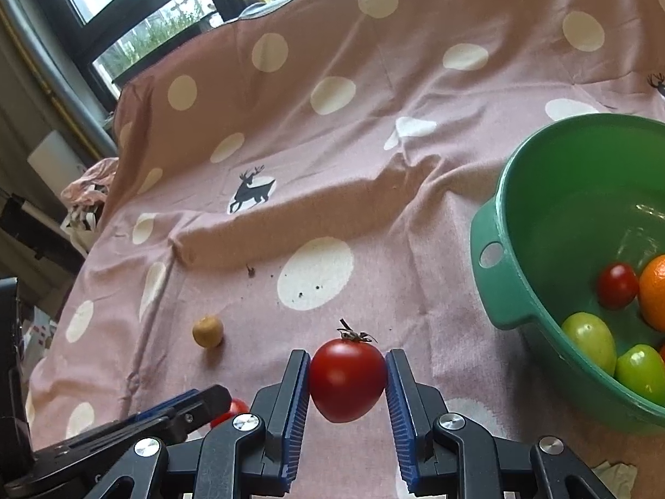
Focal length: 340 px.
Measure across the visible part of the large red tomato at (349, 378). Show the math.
Real span: about 2.8 cm
Edge pixels: (315, 351), (378, 400)
Span in pixels = sqrt((378 - 315)^2 + (400 - 351)^2) = 80 px
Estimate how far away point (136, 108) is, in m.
0.511
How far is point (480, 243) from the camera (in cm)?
14.7
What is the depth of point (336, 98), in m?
0.431
